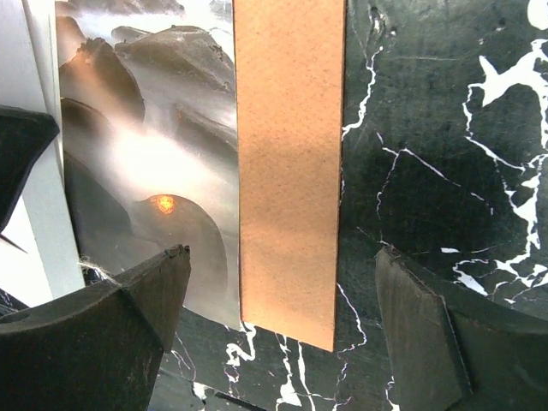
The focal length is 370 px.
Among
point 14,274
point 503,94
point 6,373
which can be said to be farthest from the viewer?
point 14,274

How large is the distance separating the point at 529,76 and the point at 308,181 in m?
0.084

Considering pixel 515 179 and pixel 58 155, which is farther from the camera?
pixel 58 155

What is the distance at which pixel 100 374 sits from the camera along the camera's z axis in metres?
0.085

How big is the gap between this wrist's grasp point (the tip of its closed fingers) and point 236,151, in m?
0.049

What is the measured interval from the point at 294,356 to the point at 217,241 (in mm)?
81

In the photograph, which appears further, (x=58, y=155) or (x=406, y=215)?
(x=58, y=155)

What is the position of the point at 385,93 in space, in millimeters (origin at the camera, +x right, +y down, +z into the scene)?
(39, -38, 125)

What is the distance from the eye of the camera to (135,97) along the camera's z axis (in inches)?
7.08

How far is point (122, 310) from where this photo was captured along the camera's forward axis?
96 mm

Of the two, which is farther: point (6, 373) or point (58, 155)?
point (58, 155)

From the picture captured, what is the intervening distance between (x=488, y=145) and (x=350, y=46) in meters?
0.056

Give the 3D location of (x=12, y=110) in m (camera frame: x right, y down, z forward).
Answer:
(-0.125, -0.045, 0.185)

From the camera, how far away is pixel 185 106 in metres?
0.168

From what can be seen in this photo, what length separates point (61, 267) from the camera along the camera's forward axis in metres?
0.260

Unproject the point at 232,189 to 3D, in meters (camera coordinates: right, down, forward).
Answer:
(-0.019, -0.007, 0.176)

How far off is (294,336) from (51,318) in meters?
0.145

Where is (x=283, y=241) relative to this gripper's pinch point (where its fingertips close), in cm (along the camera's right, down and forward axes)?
(0.2, -0.2, 2.6)

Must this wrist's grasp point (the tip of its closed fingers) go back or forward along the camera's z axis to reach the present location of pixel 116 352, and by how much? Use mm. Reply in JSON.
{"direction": "back", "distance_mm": 57}

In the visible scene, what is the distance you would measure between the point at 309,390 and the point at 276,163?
14.4cm

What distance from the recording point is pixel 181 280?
0.142 m

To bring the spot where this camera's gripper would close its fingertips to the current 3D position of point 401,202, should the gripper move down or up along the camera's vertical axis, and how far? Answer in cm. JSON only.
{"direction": "up", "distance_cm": 2.0}

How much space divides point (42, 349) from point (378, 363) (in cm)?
15.8

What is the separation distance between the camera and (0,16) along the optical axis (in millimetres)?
181

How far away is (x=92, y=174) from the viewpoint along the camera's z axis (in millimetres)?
223

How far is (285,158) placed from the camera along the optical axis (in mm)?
155

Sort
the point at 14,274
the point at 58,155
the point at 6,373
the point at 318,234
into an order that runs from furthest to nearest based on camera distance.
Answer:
the point at 14,274
the point at 58,155
the point at 318,234
the point at 6,373
